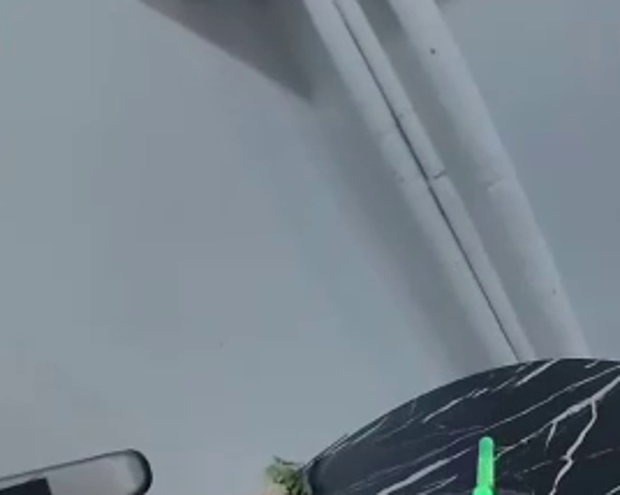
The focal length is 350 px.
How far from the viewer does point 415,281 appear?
116.6cm

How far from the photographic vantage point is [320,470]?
64.9 cm

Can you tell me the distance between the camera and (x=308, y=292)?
3.142 ft

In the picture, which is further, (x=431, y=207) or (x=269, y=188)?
(x=269, y=188)

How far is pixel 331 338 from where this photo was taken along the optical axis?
933 millimetres

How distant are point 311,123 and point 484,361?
1027mm

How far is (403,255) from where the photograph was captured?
117.5 cm

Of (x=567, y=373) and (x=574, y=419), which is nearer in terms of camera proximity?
(x=574, y=419)

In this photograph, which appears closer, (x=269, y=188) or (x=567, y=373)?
(x=567, y=373)

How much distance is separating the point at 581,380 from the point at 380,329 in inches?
27.67

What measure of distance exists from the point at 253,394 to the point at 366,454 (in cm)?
27.9

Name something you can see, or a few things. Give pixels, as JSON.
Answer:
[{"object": "green stick", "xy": [484, 491]}]

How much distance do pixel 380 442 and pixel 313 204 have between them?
712mm

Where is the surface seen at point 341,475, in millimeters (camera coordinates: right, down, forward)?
(26, 413, 583)

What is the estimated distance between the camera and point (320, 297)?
3.190 feet

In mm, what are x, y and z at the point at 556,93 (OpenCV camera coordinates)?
(578, -436, 735)

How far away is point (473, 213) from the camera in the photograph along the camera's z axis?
78.4cm

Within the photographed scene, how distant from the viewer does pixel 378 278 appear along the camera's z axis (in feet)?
3.755
